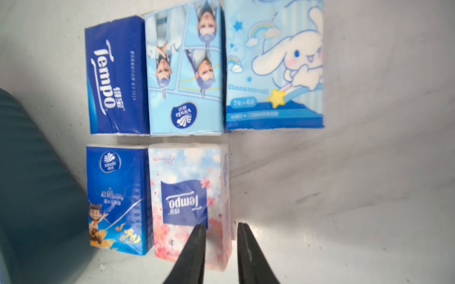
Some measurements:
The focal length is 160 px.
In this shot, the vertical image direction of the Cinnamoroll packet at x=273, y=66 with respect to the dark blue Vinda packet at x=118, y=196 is up.
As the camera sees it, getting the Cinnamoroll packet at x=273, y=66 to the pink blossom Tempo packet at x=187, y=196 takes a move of 1.9 in to the left, 2.7 in down and 0.8 in forward.
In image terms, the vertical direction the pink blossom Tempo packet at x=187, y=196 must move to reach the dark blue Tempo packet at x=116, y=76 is up.
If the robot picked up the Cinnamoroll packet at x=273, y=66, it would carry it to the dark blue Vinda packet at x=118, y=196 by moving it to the left in the frame.
